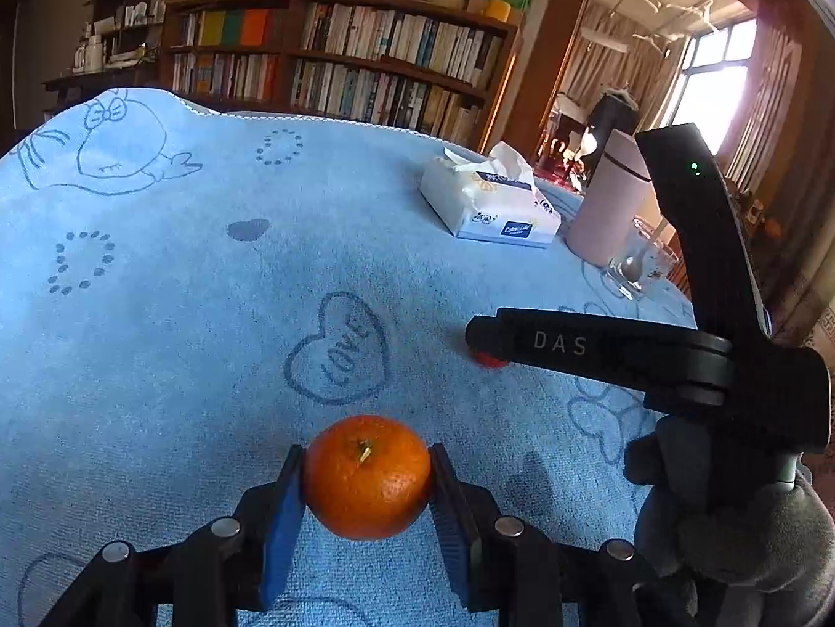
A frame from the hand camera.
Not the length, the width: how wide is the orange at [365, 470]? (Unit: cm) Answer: 3.6 cm
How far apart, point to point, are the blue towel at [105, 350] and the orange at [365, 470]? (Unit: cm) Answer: 15.8 cm
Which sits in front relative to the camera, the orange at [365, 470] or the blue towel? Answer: The orange
